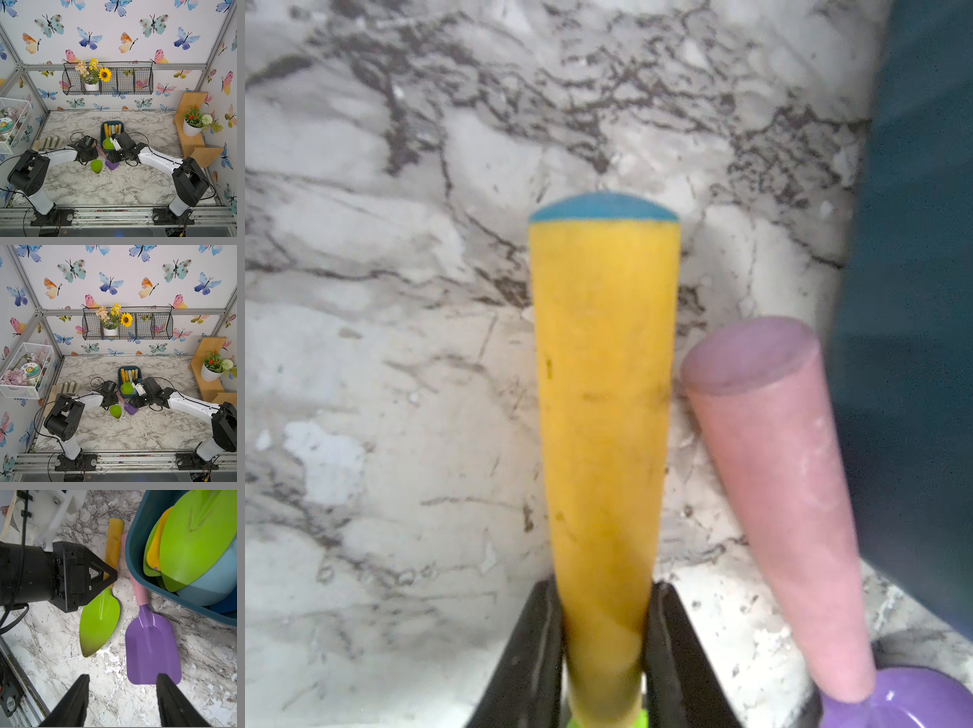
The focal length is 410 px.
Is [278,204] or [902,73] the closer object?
[278,204]

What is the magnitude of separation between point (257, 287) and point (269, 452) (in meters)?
0.029

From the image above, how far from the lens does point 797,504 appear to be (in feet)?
0.262

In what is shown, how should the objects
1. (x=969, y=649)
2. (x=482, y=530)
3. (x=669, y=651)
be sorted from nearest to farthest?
(x=669, y=651)
(x=482, y=530)
(x=969, y=649)

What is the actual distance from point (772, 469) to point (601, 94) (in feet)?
0.268

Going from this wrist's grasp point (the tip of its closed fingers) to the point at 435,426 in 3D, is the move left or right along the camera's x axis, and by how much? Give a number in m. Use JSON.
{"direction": "left", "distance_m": 0.034}

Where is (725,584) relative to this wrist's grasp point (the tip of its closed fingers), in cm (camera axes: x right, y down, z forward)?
(3.4, 0.4, 1.7)

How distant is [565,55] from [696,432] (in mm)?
86

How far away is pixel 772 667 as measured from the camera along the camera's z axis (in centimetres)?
11.9

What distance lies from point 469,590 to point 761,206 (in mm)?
111

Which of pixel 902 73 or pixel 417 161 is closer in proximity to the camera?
pixel 417 161

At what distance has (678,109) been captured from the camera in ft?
0.315

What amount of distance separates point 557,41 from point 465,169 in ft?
0.106

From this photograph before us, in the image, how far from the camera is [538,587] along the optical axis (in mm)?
88

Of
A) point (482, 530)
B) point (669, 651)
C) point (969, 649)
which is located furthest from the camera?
point (969, 649)

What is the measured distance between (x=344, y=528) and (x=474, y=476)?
0.088ft

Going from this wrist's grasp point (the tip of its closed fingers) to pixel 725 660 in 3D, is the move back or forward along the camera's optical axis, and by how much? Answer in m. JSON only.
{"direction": "forward", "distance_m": 0.019}

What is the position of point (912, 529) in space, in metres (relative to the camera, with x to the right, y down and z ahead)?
(0.061, 0.031, 0.083)

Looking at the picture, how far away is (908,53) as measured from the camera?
10.2cm

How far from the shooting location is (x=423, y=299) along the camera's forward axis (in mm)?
83

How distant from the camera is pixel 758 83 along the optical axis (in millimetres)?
102

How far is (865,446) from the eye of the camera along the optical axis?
0.096 meters

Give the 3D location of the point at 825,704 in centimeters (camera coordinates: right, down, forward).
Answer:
(6.2, 9.2, 11.8)

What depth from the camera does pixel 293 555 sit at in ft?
0.260

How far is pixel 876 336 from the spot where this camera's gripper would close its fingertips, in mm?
87

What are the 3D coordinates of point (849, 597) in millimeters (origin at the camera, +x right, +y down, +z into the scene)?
(54, 49, 93)

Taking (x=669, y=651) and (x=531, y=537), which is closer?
(x=669, y=651)
